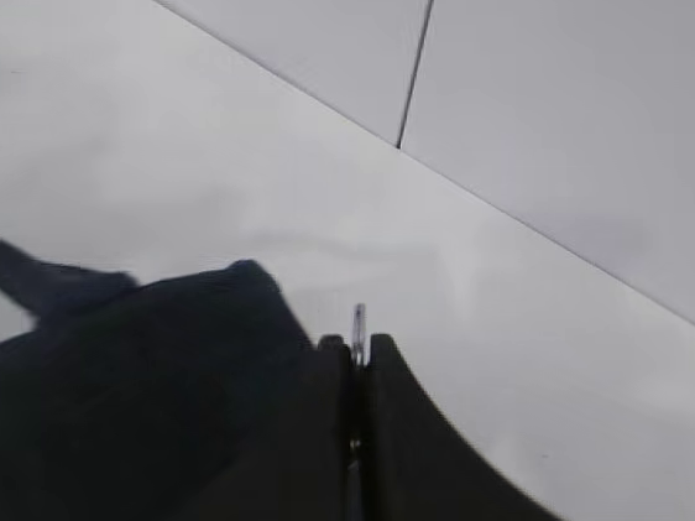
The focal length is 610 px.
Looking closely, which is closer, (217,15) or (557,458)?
(557,458)

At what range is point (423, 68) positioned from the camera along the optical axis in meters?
0.42

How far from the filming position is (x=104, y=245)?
1.327 ft

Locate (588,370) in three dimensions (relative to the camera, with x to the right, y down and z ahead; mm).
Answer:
(148, 68, 374)

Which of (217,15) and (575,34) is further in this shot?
(217,15)

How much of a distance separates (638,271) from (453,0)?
21.4 centimetres

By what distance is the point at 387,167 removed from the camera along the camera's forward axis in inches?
18.75

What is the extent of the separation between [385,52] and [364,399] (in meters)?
0.37

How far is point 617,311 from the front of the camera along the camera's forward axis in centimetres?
40.4

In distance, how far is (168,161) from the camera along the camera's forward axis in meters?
0.46

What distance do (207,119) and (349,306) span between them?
0.21 m

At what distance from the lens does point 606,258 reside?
41.6 cm

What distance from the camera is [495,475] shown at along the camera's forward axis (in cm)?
7.4

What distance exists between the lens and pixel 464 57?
39.0 cm

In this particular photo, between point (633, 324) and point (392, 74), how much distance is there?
0.24 metres

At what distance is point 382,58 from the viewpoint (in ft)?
1.43

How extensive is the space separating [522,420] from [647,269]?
0.14 m

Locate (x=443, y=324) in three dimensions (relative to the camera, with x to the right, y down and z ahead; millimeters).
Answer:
(61, 41, 388)

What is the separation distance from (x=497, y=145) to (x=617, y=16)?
12.0 centimetres

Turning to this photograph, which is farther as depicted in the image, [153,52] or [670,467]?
[153,52]

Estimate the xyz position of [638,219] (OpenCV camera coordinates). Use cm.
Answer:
(18.3, -2.6, 38.0)
